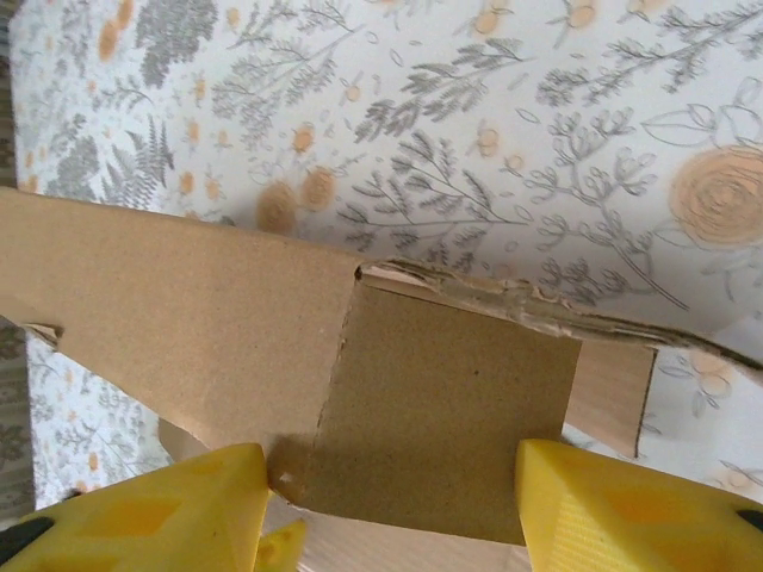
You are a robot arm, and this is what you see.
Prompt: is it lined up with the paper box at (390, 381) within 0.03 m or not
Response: yes

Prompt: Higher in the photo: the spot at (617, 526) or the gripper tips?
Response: the gripper tips

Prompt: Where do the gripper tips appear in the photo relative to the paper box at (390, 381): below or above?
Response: below

